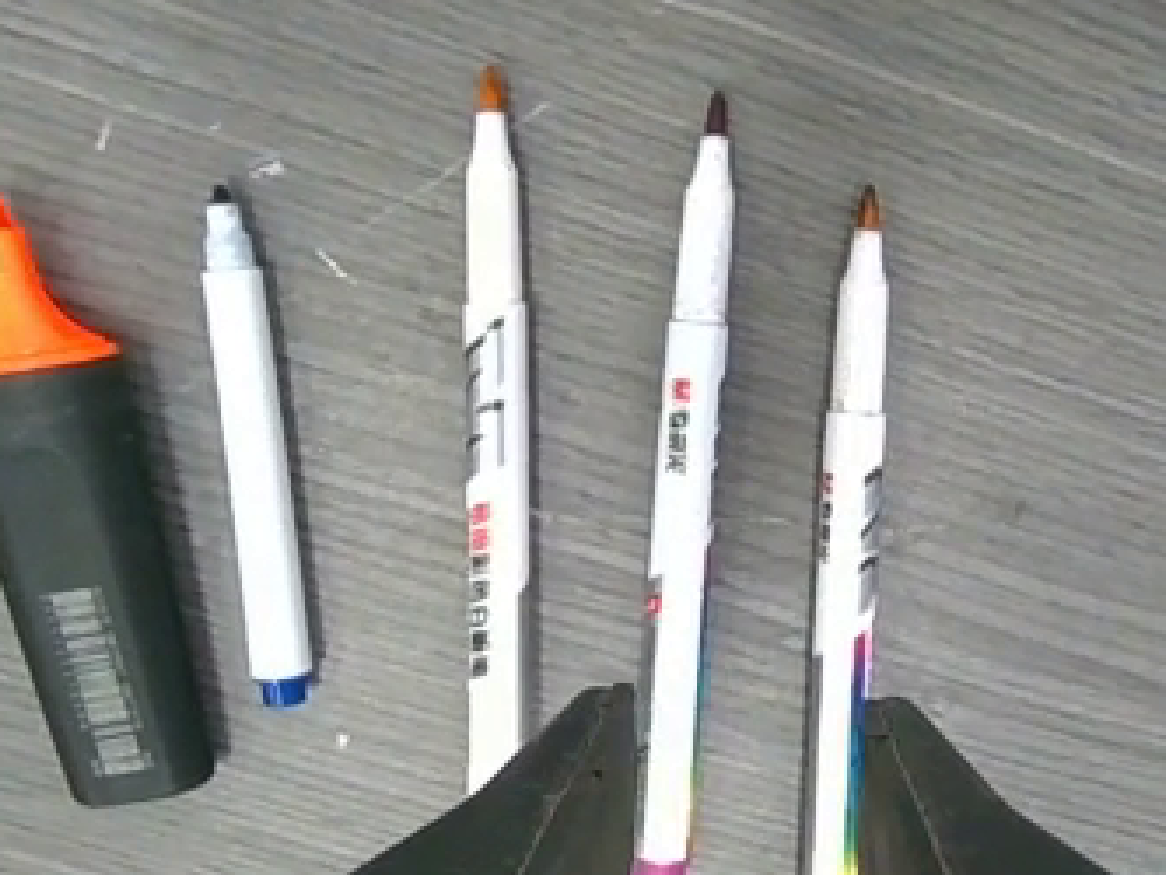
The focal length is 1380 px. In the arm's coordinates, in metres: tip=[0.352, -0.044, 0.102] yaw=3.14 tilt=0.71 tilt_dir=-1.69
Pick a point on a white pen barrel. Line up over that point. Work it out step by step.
White pen barrel: at (239, 330)
Where the gripper would land: (703, 580)
Error right in the image: about -0.073 m
Error up in the image: about 0.042 m
Image right, in the arm's axes = (cos(yaw), sin(yaw)) = (cos(3.14), sin(3.14)) = (-1.000, 0.002)
Image up, in the arm's axes = (-sin(yaw), cos(yaw)) = (-0.002, -1.000)
Move = error right * image right + error up * image up = -0.073 * (-1.000, 0.002) + 0.042 * (-0.002, -1.000) = (0.073, -0.042) m
New position = tip + move = (0.352, -0.044) + (0.073, -0.042) = (0.425, -0.086) m
Length of the move = sqrt(0.073^2 + (-0.042)^2) = 0.084 m
Lined up already (within 0.02 m)? 0.084 >= 0.02, so no
